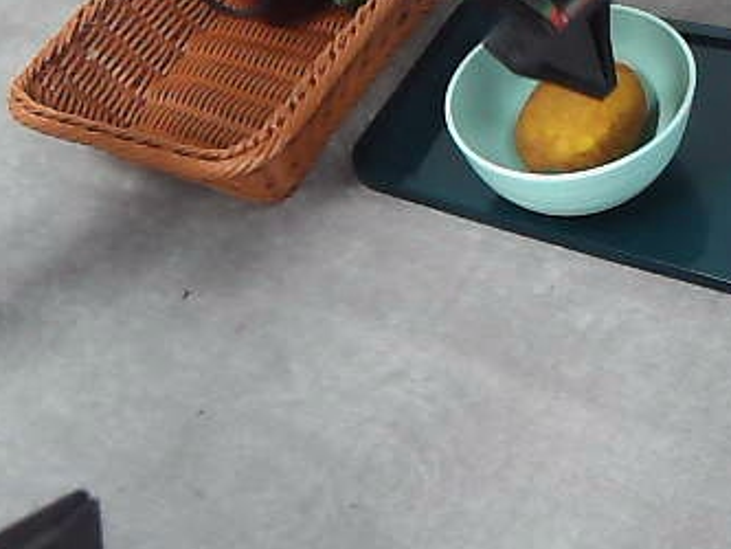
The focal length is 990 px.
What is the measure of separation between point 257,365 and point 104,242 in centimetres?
14.3

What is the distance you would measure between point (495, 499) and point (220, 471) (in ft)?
0.430

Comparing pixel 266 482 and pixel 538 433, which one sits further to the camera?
pixel 266 482

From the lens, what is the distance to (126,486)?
18.74 inches

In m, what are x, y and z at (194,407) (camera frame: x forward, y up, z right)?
(0.492, -0.065, -0.083)

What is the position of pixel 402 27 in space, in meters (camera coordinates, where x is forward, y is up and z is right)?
(0.594, 0.148, 0.023)

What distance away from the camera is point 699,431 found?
40.3 cm

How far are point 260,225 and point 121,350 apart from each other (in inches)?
3.88

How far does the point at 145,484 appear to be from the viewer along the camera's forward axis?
47.3 cm

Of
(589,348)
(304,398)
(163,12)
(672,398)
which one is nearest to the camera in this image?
(672,398)

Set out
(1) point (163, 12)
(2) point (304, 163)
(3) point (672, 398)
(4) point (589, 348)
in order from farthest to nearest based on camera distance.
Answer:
(1) point (163, 12)
(2) point (304, 163)
(4) point (589, 348)
(3) point (672, 398)

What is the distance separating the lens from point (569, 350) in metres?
0.447

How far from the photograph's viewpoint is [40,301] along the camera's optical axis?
1.864 feet

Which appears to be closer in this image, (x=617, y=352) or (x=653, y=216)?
(x=617, y=352)

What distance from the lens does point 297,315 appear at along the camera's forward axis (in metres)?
0.508

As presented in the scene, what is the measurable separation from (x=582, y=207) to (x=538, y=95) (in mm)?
67

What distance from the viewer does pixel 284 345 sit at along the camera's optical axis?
0.498 metres

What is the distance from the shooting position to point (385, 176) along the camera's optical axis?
54.4 cm

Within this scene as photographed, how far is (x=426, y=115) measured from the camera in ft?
1.852

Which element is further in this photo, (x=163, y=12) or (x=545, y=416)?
(x=163, y=12)

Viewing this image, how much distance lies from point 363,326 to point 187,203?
15.1 centimetres

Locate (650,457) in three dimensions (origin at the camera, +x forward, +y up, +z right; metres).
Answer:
(0.403, -0.077, 0.119)

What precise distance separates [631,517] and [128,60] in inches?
16.43
